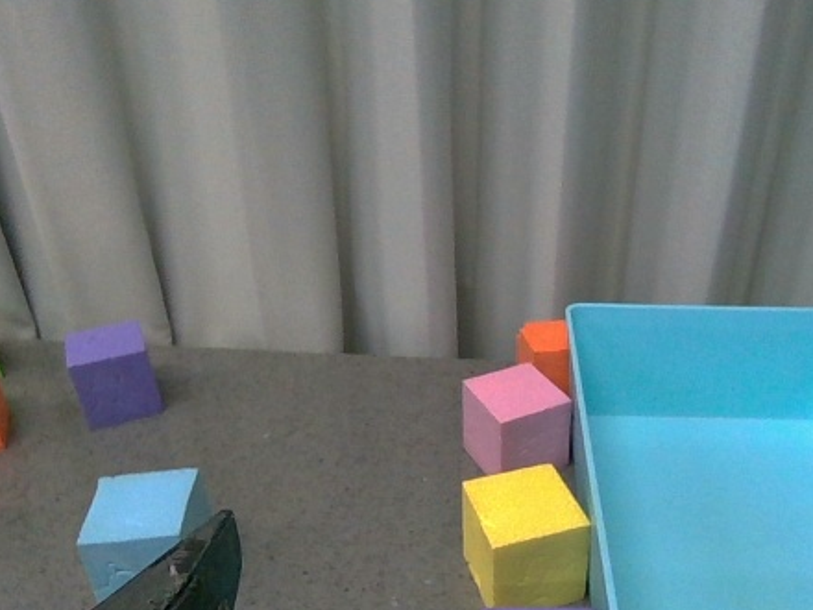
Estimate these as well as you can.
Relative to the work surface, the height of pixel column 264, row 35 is 28 centimeters.
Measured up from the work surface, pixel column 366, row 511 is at 0 centimeters.
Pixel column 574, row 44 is 27 centimeters above the work surface.
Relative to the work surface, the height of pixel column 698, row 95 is 23 centimeters.
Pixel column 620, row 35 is 28 centimeters above the work surface.
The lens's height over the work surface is 35 centimeters.
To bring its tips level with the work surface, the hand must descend 28 centimeters.
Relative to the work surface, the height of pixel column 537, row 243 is 10 centimeters.
